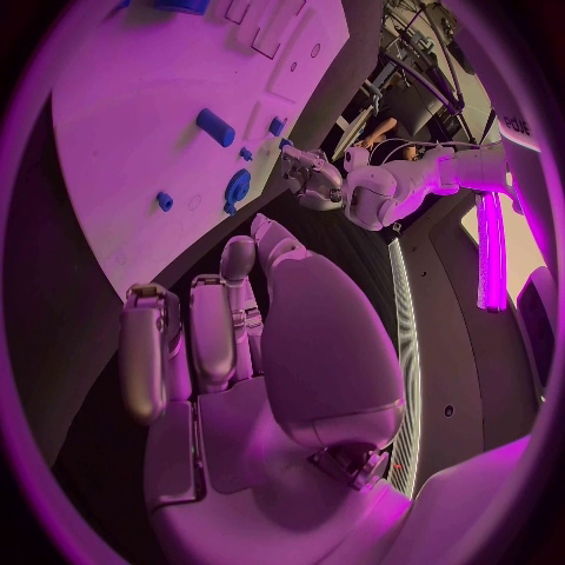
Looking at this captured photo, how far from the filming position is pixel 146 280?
0.19m

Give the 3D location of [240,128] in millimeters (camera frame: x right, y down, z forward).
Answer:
(-51, -167, 175)

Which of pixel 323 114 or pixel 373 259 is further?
pixel 373 259

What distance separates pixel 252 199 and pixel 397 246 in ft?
9.52

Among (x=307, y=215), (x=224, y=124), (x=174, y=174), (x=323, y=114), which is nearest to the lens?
(x=224, y=124)

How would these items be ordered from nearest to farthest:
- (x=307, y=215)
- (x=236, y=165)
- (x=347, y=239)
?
(x=236, y=165), (x=307, y=215), (x=347, y=239)

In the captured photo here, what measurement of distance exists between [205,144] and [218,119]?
0.148ft

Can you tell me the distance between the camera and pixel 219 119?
0.337ft

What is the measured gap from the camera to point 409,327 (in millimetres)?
1351

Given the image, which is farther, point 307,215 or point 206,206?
point 307,215

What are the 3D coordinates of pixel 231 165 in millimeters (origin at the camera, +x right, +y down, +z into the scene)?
(-74, -148, 219)

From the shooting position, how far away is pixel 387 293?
164.4 cm

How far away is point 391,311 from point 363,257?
61.2cm

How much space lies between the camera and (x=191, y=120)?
0.326 ft

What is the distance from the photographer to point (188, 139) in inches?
4.43

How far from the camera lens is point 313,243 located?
3.691ft

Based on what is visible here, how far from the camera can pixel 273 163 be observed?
1.160 ft

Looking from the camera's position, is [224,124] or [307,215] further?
[307,215]

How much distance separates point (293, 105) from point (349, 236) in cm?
152.8

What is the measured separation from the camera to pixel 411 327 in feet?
4.37

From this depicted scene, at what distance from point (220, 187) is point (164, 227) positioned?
11.0 cm

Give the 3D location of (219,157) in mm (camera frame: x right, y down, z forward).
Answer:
(-78, -133, 179)

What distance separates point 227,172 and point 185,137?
0.12 metres
